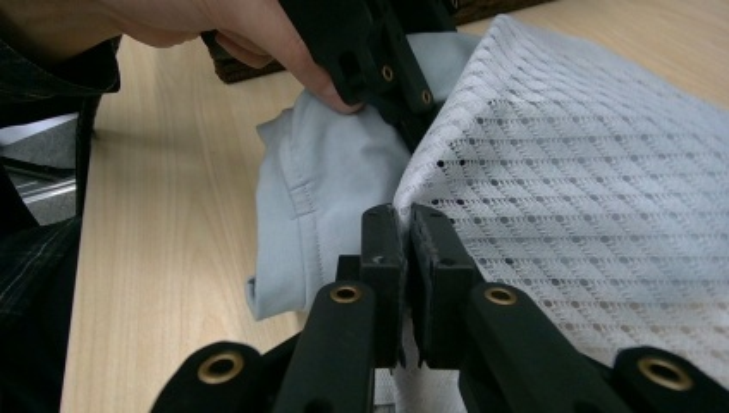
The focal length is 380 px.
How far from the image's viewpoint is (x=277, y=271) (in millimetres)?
140

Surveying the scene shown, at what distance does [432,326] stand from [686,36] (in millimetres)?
382

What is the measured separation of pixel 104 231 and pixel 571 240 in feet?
0.842

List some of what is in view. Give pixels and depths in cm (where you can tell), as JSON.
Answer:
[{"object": "garment", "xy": [327, 181], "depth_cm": 15.3}, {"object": "mesh", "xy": [602, 207]}]

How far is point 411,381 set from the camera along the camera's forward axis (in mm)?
89

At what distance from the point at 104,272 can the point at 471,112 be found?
0.212 metres

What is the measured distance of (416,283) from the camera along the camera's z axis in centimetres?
8.5

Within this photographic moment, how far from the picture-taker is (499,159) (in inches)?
5.67

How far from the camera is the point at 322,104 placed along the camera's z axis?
160 millimetres

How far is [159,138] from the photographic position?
10.94 inches

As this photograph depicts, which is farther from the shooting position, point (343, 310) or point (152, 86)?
point (152, 86)

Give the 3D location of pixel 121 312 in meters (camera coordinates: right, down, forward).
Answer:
(-0.127, 0.055, 0.194)

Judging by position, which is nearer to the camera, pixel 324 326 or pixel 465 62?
pixel 324 326

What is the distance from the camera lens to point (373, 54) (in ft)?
0.400

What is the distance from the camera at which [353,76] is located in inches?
5.07

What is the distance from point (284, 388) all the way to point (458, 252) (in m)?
0.045

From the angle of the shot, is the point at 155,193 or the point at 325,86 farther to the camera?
the point at 155,193

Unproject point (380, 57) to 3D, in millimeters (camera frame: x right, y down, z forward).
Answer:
(6, -50, 125)
